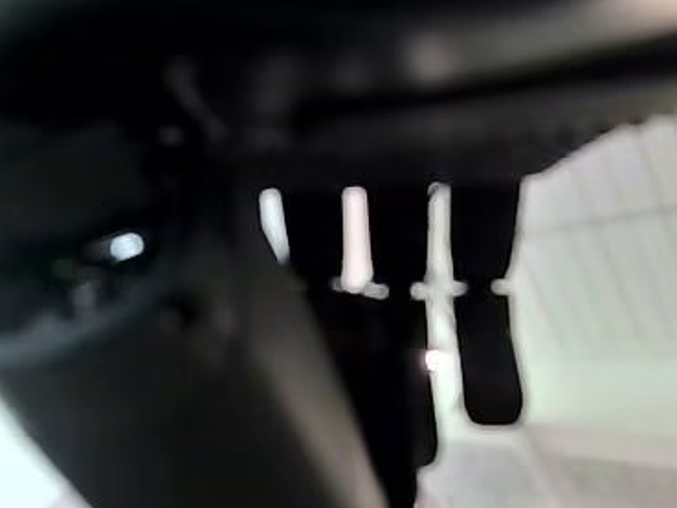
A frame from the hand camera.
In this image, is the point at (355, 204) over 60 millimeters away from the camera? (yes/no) Yes
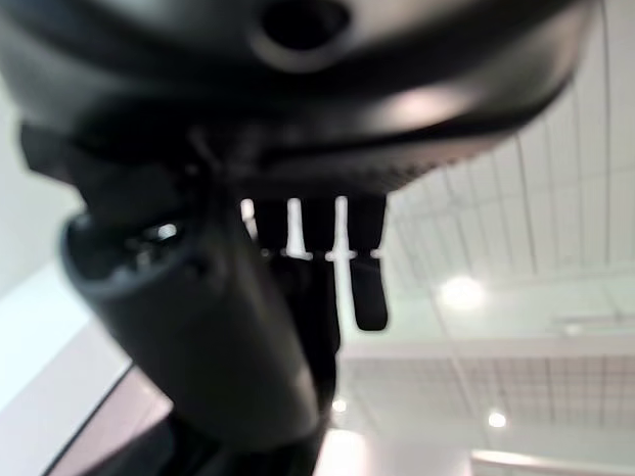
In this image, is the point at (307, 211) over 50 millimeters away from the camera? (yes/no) Yes
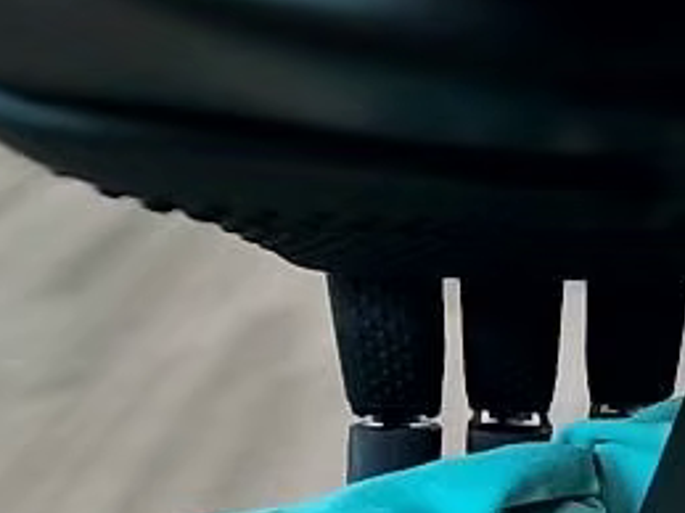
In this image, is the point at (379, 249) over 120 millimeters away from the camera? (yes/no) No
